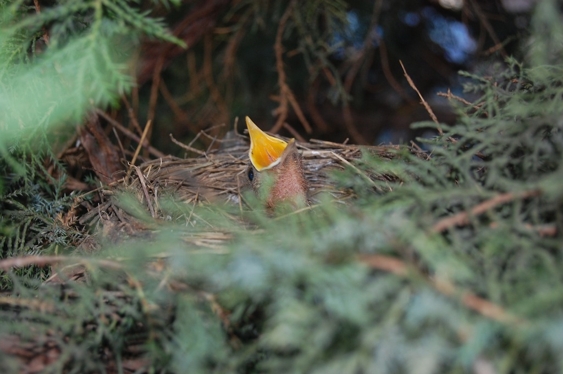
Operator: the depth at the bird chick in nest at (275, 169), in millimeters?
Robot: Roughly 258 mm from the viewpoint.
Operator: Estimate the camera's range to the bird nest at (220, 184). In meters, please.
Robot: I'd estimate 0.280 m.
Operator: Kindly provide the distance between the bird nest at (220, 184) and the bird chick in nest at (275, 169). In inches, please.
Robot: It comes to 1.3 in.
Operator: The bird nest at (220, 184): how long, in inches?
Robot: Approximately 5.1 in.
